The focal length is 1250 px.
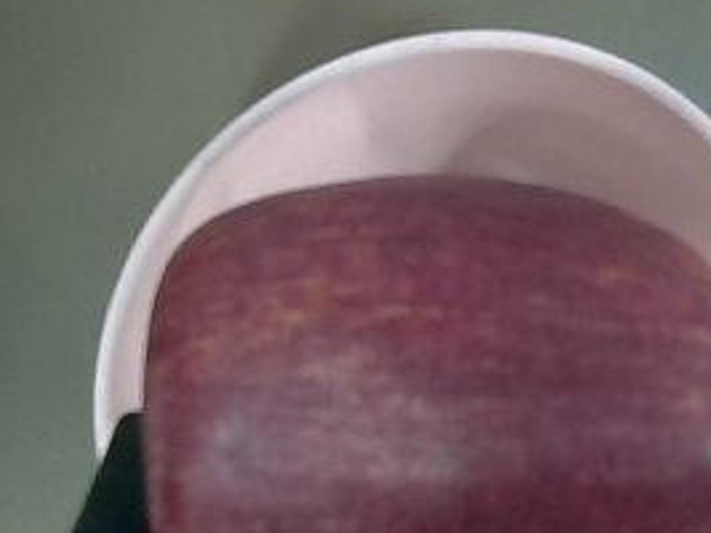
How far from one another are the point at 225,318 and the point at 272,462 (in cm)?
2.2

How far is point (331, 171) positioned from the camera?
23.5 centimetres

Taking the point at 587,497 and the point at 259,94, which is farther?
the point at 259,94

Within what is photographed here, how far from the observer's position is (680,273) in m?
0.145

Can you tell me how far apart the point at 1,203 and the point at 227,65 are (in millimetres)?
51

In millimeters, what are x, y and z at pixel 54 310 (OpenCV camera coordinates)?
(-60, 9, 250)

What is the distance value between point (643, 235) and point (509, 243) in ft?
0.060

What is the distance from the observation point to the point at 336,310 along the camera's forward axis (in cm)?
13.8

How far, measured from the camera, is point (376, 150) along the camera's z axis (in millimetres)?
235

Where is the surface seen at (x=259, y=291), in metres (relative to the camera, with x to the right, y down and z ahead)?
(-0.011, 0.003, 0.145)

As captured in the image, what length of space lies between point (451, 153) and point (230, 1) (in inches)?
2.03

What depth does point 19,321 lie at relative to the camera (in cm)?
24.9

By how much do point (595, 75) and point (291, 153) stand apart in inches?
2.29

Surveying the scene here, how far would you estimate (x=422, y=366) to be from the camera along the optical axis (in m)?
0.130

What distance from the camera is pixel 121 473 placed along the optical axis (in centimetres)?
13.8

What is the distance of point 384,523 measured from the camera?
124 mm

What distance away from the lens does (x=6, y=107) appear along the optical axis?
0.236 m

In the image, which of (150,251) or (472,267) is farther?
(150,251)

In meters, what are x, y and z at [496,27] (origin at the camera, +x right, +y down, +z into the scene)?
(0.028, -0.048, 0.248)

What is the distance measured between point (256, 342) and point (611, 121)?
0.114m

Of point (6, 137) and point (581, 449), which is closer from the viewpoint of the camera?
point (581, 449)
